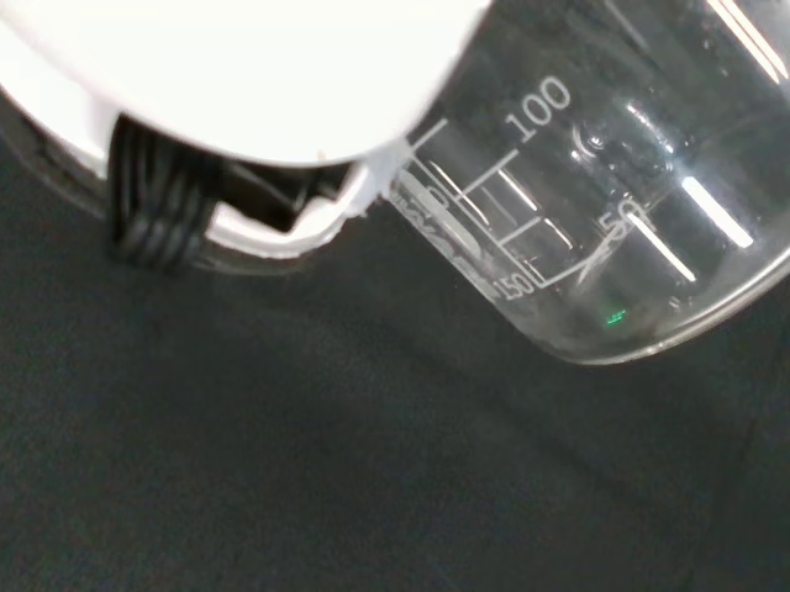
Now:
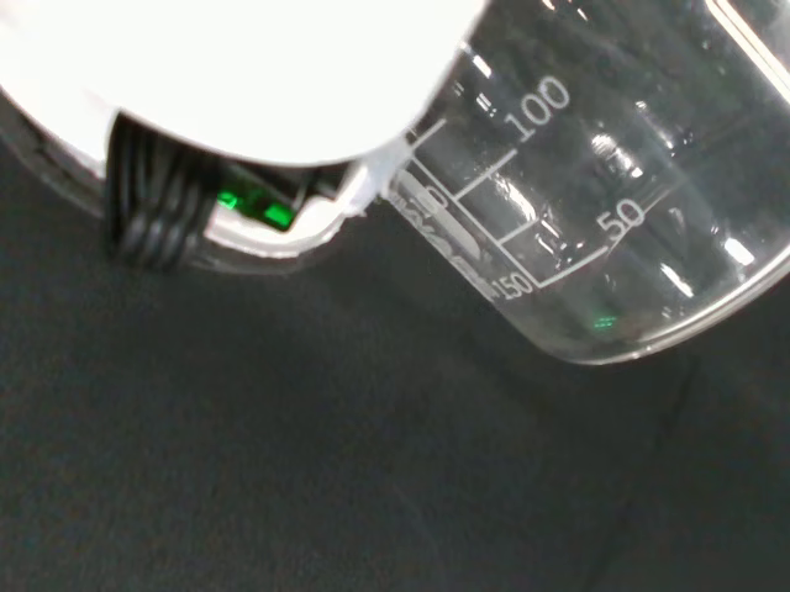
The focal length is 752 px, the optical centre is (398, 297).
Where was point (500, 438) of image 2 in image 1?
[541, 505]
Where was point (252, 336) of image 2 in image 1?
[276, 392]
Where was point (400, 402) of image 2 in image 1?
[431, 464]
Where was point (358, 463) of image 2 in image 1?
[388, 528]
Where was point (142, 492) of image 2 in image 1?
[162, 555]
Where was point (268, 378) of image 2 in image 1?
[292, 436]
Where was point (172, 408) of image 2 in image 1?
[194, 467]
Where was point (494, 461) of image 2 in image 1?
[536, 530]
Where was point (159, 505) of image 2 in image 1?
[180, 569]
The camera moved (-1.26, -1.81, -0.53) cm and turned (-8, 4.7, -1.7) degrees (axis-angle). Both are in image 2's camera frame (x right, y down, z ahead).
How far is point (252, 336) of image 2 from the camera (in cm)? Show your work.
In image 1: (276, 392)
Lens distortion: small
Without the rotation = (276, 392) rotated by (8, -4.7, 1.7) degrees = (212, 283)
Disparity in y = 283 - 336 = -53 px
Pixels from centre = 283 - 297 = -14 px
Depth = (focal length · move down - pixels from centre · move ahead) / disparity = (752 · (-1.81) - (-14) · (-0.53)) / (-53) = (-1361.12 - 7.42) / (-53) = -1368.54 / (-53) = 25.8 cm
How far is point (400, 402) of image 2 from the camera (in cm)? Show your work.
In image 1: (431, 464)
Lens distortion: small
Without the rotation = (431, 464) rotated by (8, -4.7, 1.7) degrees = (366, 356)
Disparity in y = 356 - 402 = -46 px
Pixels from centre = 356 - 297 = 59 px
Depth = (focal length · move down - pixels from centre · move ahead) / disparity = (752 · (-1.81) - 59 · (-0.53)) / (-46) = (-1361.12 - (-31.27)) / (-46) = -1329.85 / (-46) = 28.9 cm
